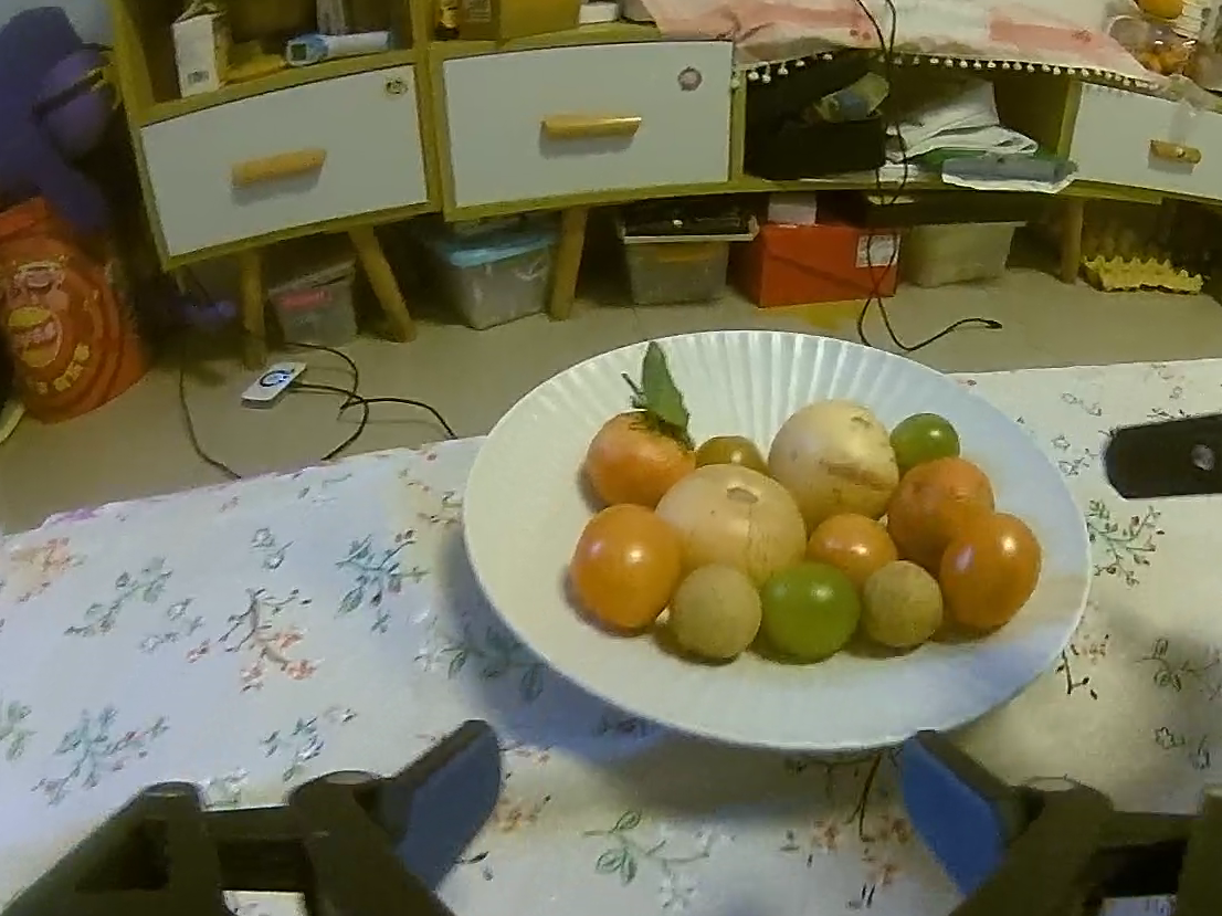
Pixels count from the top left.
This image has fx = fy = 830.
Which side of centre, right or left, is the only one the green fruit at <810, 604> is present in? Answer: right
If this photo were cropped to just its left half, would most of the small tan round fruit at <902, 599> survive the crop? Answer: no
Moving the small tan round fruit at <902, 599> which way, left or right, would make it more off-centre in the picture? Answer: right
